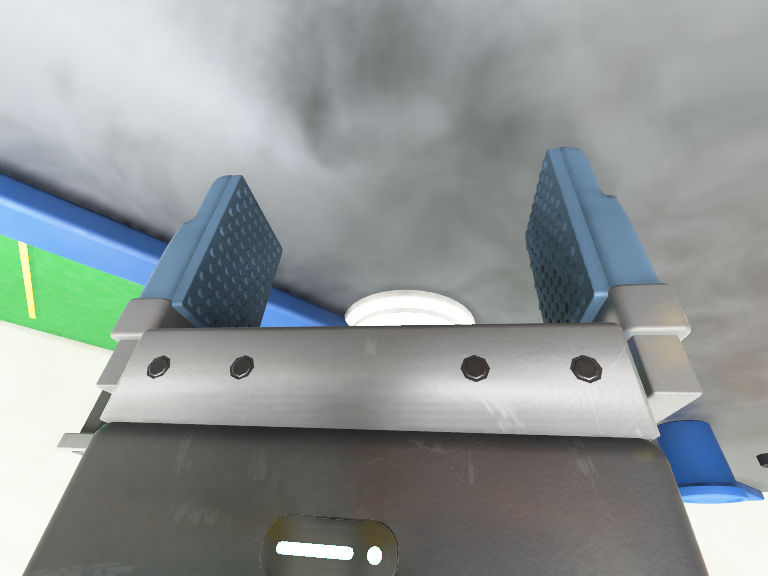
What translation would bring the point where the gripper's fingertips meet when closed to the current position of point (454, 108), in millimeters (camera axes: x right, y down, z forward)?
(24, -41, 12)

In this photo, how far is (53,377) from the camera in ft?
7.369

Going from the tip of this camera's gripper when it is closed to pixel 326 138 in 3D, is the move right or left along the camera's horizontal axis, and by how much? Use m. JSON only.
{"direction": "left", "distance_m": 0.027}

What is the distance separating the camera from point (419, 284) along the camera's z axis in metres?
0.234

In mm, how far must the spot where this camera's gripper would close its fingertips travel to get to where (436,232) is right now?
72

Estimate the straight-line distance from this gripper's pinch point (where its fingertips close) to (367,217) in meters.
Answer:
0.063

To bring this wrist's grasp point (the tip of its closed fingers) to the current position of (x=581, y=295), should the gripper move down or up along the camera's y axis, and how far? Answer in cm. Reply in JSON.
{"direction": "down", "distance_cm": 3.0}

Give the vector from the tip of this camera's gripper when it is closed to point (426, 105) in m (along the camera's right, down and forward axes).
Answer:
(0.014, -0.042, 0.012)

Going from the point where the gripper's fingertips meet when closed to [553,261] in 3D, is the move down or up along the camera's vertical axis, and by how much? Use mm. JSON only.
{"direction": "down", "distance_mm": 21}

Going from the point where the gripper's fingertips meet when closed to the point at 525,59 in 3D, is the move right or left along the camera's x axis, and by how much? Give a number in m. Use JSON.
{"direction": "right", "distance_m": 0.046}

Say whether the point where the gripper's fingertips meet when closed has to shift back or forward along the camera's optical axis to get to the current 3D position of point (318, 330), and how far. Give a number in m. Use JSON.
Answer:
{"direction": "back", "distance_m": 0.057}

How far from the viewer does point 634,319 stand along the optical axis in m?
0.069

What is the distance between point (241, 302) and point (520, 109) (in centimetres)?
12.4

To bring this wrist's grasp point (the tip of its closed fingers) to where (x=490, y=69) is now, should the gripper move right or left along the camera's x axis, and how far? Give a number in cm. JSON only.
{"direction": "right", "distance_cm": 3.5}

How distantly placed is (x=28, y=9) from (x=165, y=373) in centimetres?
14.4

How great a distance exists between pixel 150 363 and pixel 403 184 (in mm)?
130

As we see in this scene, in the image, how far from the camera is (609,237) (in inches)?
3.24

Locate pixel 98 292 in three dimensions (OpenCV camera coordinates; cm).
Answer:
(-148.1, 2.3, 188.6)

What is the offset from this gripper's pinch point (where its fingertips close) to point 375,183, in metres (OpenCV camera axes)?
(-0.007, -0.021, 0.043)

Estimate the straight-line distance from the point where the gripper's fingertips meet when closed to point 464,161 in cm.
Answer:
5.2
